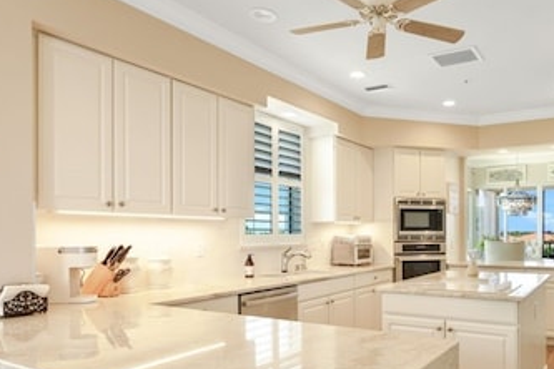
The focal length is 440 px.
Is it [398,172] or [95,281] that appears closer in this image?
[95,281]

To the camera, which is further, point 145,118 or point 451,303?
point 145,118

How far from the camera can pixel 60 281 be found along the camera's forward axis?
8.93 ft

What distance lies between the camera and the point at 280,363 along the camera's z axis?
49.2 inches

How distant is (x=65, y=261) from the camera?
274 cm

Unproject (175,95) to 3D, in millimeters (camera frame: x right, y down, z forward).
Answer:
(-658, -601, 3448)

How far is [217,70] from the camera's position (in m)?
3.70

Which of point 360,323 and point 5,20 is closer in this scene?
point 5,20

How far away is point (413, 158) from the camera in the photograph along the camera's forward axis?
5.60 m

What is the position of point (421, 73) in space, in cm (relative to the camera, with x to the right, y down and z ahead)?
(145, -109, 433)

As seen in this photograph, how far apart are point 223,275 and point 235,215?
0.56 meters

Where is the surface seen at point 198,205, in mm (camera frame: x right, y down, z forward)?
(-540, 174, 3520)

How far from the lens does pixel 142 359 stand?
1.37 m

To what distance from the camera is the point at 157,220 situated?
11.7ft

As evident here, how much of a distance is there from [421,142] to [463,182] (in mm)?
1169

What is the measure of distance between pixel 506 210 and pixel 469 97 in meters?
4.09

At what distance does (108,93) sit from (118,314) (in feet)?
4.65

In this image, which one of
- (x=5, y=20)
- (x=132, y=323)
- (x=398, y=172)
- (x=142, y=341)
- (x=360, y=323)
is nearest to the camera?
(x=142, y=341)

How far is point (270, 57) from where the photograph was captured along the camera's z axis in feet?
13.5

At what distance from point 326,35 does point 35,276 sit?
2.57 m

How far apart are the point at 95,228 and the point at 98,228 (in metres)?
0.02

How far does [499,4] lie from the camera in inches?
115

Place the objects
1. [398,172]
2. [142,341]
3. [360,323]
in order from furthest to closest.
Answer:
1. [398,172]
2. [360,323]
3. [142,341]
